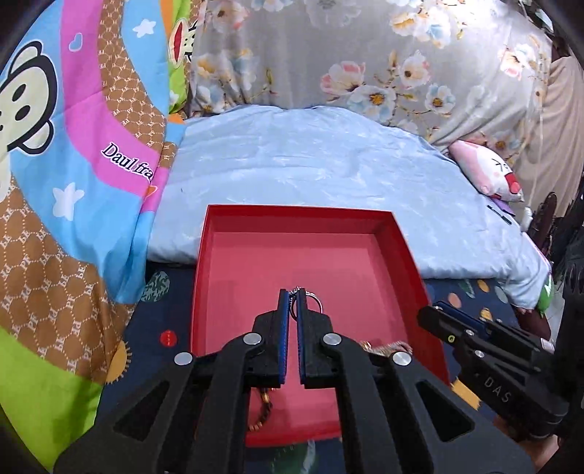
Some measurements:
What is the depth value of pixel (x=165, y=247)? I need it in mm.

259 mm or so.

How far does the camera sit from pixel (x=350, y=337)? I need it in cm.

About 22.3 cm from the camera.

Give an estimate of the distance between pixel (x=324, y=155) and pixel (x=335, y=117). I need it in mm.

Just about 404 mm.

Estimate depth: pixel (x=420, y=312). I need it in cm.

14.6 cm or so.

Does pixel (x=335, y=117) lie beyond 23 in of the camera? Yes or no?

yes

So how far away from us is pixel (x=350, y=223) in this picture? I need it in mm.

Close to 296 mm.

